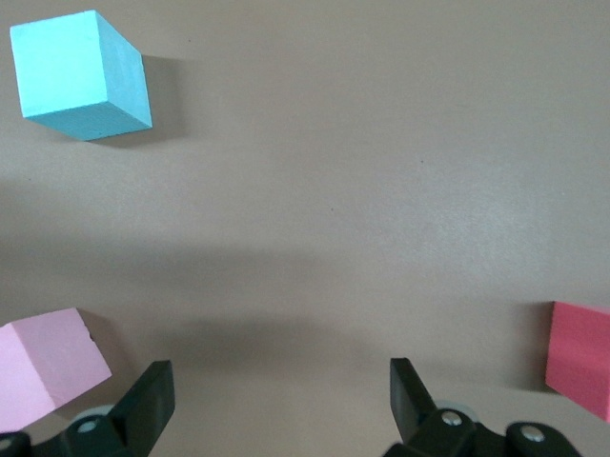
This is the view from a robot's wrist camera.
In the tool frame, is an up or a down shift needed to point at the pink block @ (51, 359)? Go down.
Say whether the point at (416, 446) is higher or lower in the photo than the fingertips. The point at (416, 446) is lower in the photo.
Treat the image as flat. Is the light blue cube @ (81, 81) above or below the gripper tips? In the image, the light blue cube @ (81, 81) is above the gripper tips.
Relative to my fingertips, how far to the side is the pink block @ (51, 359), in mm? Close to 158 mm to the left.
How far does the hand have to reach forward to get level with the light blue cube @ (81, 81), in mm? Approx. 89 mm.
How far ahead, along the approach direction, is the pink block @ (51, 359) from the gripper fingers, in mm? The pink block @ (51, 359): 76 mm.
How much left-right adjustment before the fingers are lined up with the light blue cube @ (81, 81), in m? 0.133 m to the left.
